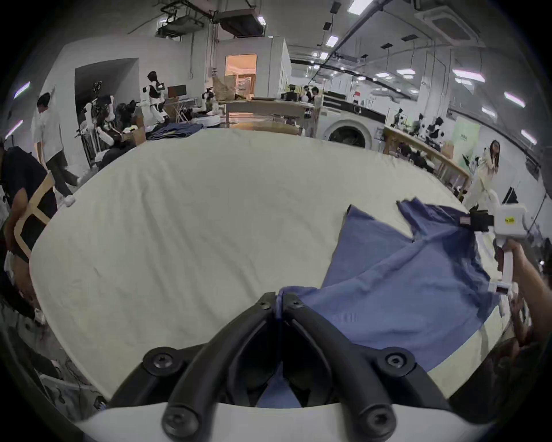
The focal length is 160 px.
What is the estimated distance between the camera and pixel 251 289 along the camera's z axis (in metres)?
0.203

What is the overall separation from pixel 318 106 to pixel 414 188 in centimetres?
99.2

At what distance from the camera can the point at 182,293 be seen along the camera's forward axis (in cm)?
18.2

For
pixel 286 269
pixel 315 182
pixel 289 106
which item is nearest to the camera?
pixel 286 269

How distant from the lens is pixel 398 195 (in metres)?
0.459

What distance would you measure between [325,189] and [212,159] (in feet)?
1.196

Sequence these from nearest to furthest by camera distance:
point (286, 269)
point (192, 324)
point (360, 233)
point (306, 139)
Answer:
1. point (192, 324)
2. point (286, 269)
3. point (360, 233)
4. point (306, 139)

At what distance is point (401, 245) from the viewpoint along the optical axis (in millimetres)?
268

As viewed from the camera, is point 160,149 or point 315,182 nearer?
point 315,182

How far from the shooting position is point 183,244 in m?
0.238

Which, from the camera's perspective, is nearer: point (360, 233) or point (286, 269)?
point (286, 269)

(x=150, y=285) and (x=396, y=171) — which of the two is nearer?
(x=150, y=285)

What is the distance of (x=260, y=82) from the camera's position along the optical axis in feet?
14.142

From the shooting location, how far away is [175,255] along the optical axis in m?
0.221

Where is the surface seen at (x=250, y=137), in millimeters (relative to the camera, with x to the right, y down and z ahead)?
(-127, -410, 724)

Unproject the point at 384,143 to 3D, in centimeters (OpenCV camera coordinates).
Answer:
(97.2, -70.7, 116.0)

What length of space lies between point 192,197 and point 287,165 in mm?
302

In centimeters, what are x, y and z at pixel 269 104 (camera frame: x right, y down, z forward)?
(-5.9, -97.8, 114.1)

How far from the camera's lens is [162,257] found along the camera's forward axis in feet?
0.700

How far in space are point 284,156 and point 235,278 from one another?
471 millimetres

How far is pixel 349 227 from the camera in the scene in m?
0.294

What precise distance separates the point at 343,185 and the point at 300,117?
1251 millimetres

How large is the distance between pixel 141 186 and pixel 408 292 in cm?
62.2
